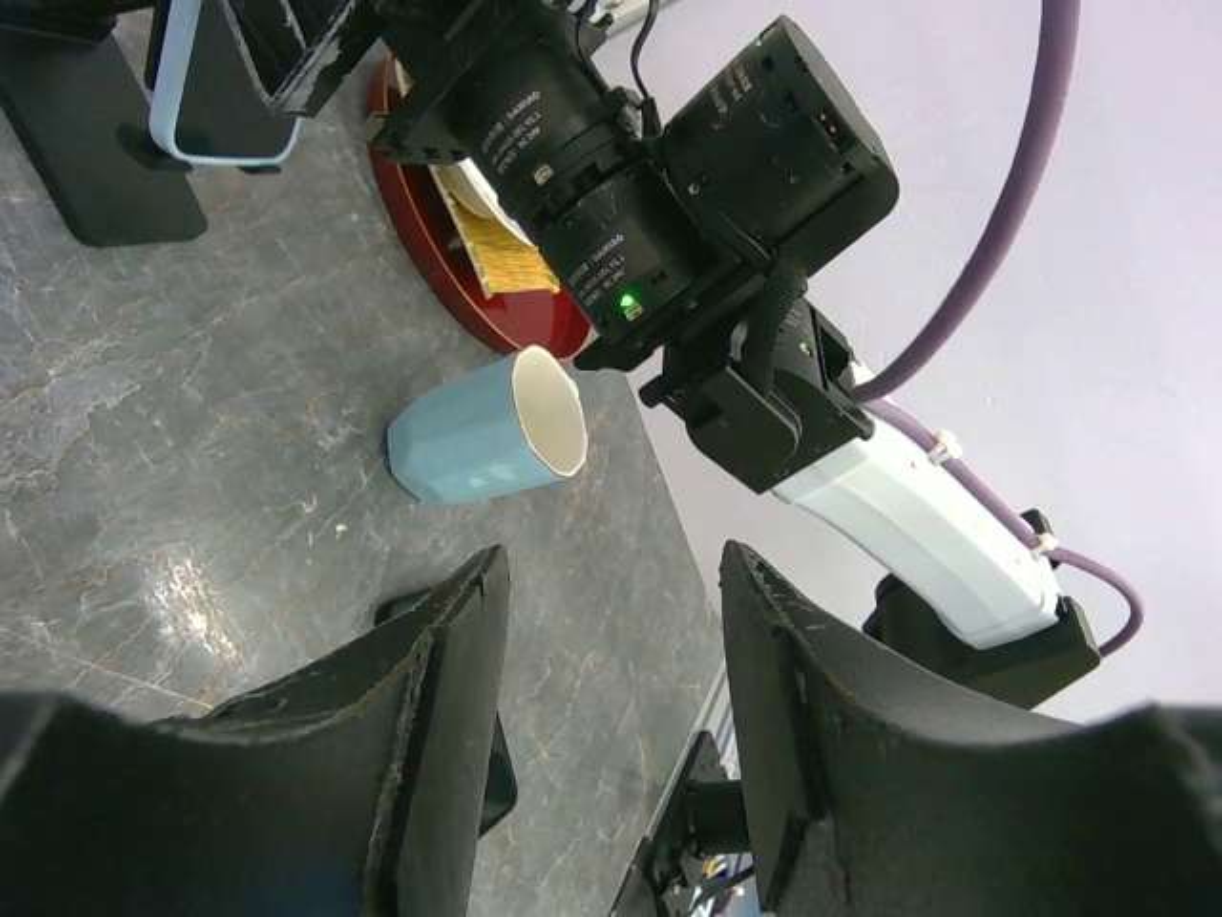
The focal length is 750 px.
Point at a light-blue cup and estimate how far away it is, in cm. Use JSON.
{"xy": [499, 430], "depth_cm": 42.7}
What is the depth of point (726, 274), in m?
0.26
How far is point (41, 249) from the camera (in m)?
0.32
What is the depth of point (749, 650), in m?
0.11
